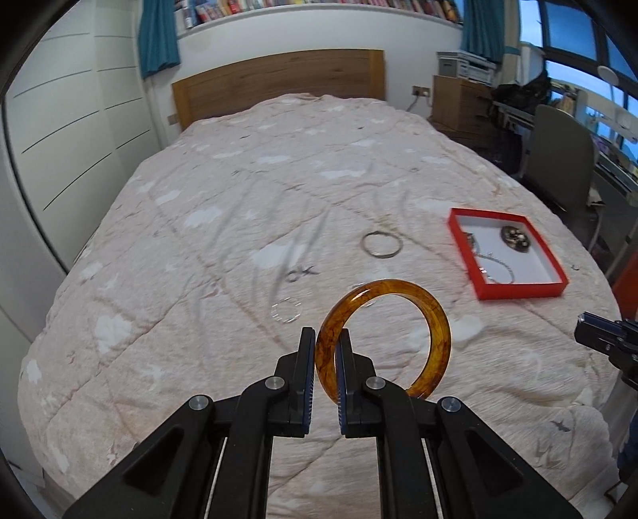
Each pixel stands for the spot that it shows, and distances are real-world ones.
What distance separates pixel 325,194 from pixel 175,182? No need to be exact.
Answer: 574 millimeters.
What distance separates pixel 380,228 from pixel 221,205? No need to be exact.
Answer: 376 millimeters.
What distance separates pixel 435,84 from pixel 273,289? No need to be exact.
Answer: 2120 millimeters.
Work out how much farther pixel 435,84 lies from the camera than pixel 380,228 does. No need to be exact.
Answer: 972 millimeters.
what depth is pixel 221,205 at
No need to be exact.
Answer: 545 millimeters.
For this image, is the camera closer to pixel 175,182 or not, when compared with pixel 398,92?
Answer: Yes.
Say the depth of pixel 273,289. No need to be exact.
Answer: 358 millimeters.
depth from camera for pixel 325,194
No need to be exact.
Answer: 545 millimeters.
